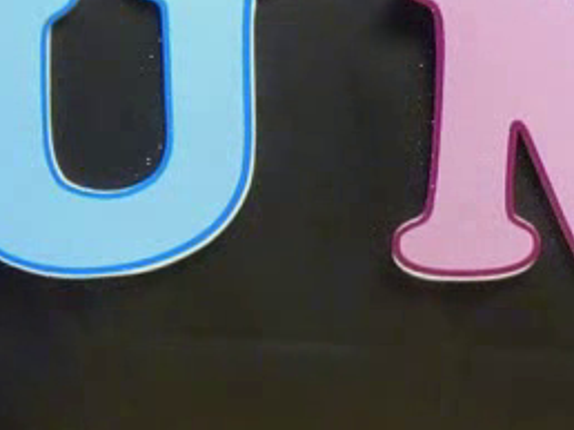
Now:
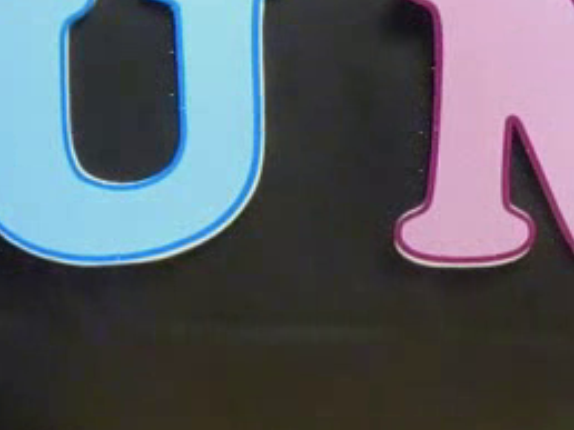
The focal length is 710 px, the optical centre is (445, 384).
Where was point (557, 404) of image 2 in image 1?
[561, 421]
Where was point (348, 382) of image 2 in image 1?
[344, 399]
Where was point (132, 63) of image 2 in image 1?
[116, 64]
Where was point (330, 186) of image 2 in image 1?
[325, 193]
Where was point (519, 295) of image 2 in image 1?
[524, 309]
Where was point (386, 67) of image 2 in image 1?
[385, 69]
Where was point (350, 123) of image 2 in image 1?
[347, 128]
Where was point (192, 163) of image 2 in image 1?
[179, 170]
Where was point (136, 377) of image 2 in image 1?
[123, 394]
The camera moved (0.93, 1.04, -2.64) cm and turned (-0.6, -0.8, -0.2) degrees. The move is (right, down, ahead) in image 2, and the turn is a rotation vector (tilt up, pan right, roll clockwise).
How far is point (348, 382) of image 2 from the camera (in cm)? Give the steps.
In image 1: (344, 399)
Lens distortion: small
Corrected for the turn = (344, 399) rotated by (0.6, 0.8, 0.2) degrees = (354, 391)
Disparity in y = 391 - 382 = 9 px, too small to triangulate
Estimated depth ≈ 63.0 cm
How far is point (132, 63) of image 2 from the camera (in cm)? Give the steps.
In image 1: (116, 64)
Lens distortion: too large to triangulate
Estimated depth ≈ 48.4 cm
